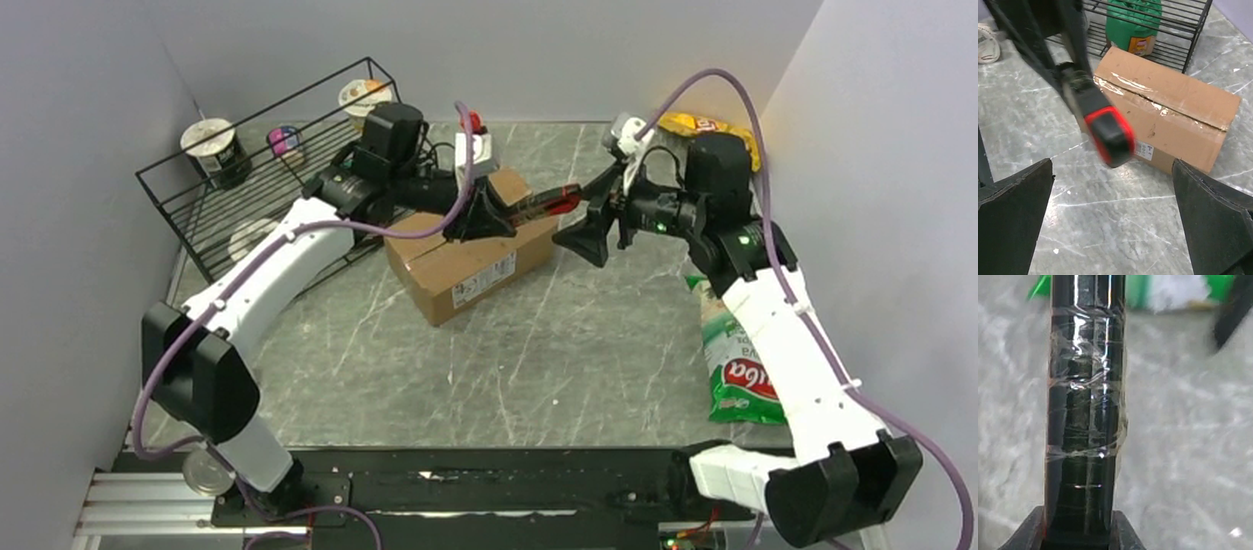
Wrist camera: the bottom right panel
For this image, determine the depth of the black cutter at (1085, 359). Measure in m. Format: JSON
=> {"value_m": 0.103}
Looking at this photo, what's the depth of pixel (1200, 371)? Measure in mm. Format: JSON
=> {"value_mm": 528}
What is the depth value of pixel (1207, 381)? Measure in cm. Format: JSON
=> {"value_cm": 52.2}
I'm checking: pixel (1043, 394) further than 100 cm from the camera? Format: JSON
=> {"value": false}
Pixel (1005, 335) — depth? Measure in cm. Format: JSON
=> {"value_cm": 53.6}
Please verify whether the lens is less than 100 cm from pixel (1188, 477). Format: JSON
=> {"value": true}
